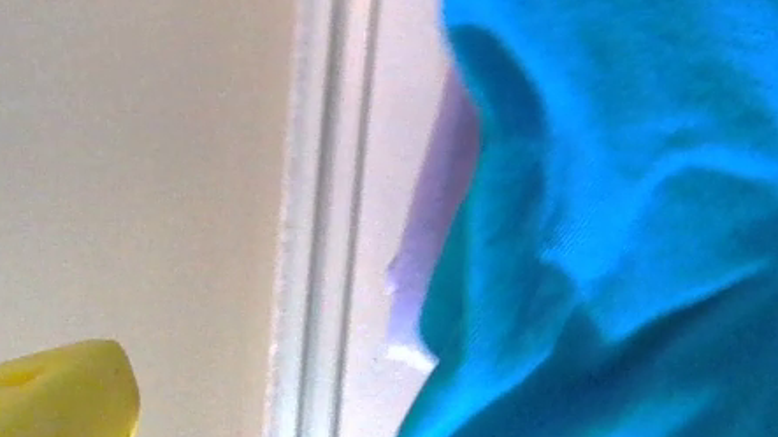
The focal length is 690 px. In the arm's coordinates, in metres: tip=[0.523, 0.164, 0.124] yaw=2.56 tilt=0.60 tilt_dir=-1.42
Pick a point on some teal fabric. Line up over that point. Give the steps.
Teal fabric: at (673, 278)
Where the gripper would land: (561, 307)
Gap right in the picture: about 0.019 m
Gap up in the picture: about 0.006 m
Picture right, in the arm's axes = (cos(yaw), sin(yaw)) = (cos(2.56), sin(2.56)) = (-0.836, 0.549)
Picture up, in the arm's axes = (-sin(yaw), cos(yaw)) = (-0.549, -0.836)
Move = gap right * picture right + gap up * picture up = 0.019 * (-0.836, 0.549) + 0.006 * (-0.549, -0.836) = (-0.019, 0.005) m
Target = tip + move = (0.523, 0.164) + (-0.019, 0.005) = (0.504, 0.169) m
Distance to move = sqrt((-0.019)^2 + 0.005^2) = 0.01965 m
Lined up before the move (within 0.02 m)? 0.01965 < 0.02, so yes
